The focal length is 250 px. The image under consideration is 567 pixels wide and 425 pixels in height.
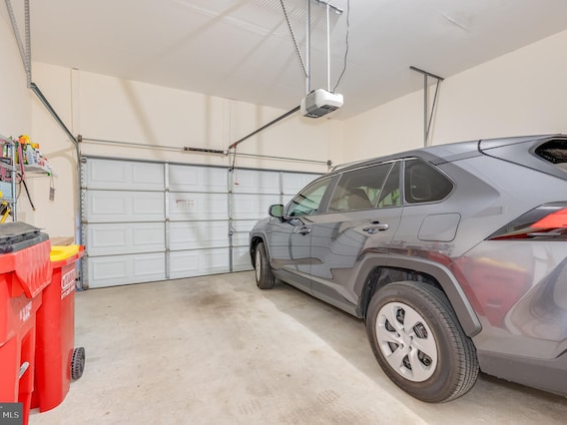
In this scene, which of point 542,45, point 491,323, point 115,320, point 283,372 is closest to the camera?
point 491,323

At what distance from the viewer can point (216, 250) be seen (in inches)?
206

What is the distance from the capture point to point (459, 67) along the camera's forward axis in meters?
4.19

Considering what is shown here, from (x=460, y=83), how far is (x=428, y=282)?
4.17 m

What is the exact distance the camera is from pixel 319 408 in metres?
1.60

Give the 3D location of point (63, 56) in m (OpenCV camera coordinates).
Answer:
(-3.35, -2.37, 3.71)

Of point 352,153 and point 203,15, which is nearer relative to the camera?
point 203,15

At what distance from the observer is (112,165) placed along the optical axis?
14.3 ft

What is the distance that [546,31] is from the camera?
3.35 metres

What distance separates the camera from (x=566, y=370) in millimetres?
1148

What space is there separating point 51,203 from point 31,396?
3.63 m

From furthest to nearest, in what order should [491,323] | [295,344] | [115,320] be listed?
[115,320], [295,344], [491,323]

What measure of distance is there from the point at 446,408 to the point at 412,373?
26 cm

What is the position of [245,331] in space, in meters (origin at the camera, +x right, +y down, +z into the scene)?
(-0.40, 1.23, 2.60)

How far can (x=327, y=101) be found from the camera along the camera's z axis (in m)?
2.65

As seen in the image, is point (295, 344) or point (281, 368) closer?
point (281, 368)

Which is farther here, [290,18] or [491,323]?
[290,18]

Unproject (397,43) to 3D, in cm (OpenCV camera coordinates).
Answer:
(159, -237, 362)

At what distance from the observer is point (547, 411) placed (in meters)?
1.62

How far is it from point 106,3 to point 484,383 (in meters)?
5.06

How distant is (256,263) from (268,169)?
7.95 feet

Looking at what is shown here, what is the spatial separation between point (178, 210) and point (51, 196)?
1.93 meters

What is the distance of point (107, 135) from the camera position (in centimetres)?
432
